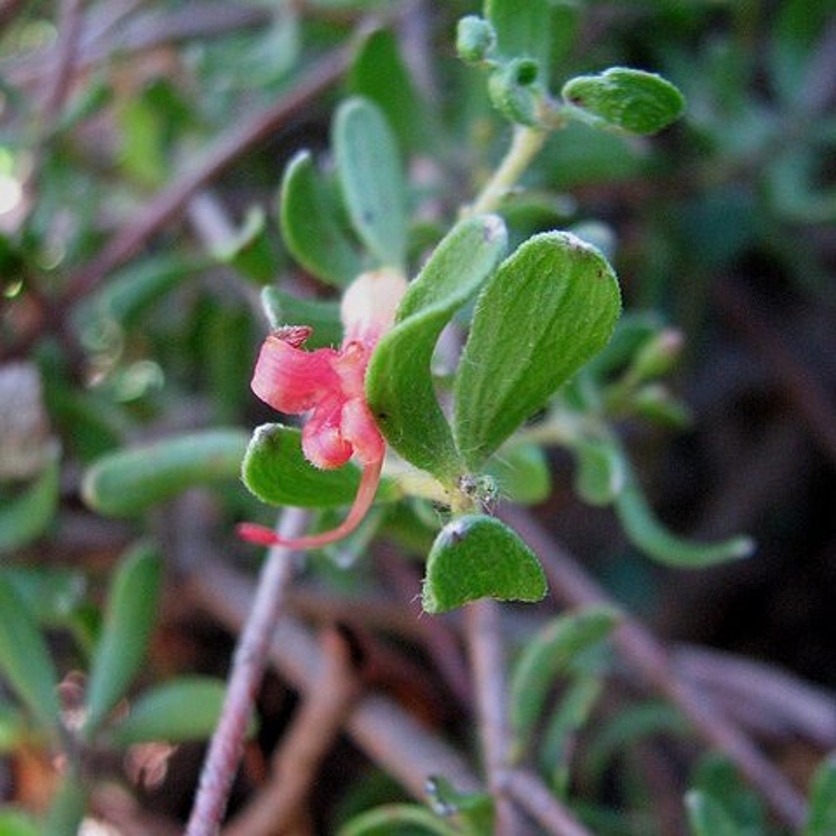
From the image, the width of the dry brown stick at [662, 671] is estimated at 0.3cm.
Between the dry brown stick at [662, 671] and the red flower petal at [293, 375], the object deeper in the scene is the dry brown stick.
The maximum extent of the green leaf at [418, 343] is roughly 1.8cm.
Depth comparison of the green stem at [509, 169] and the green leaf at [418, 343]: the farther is the green stem.
